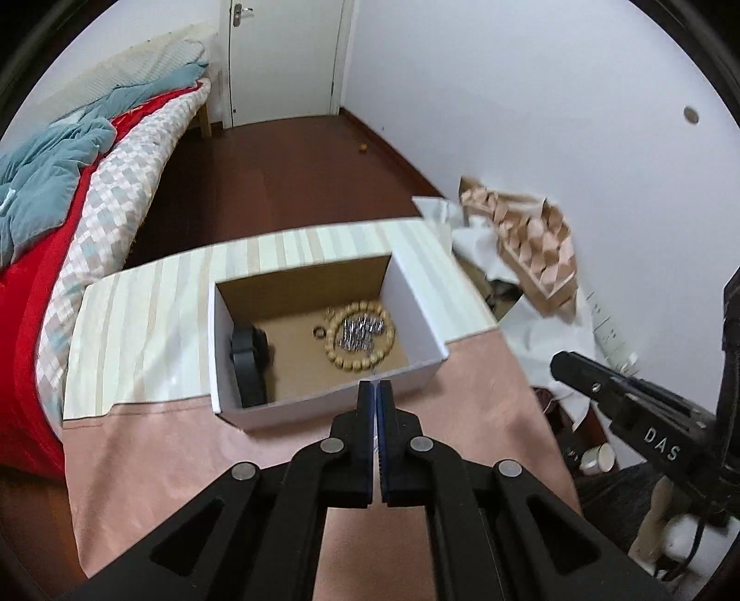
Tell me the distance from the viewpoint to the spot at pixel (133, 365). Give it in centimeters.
22.9
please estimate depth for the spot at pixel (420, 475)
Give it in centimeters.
6.8
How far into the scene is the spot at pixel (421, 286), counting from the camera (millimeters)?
353
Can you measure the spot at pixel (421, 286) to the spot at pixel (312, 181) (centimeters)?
114.0
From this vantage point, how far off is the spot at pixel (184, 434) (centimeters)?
20.8
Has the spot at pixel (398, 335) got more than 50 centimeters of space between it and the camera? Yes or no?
no
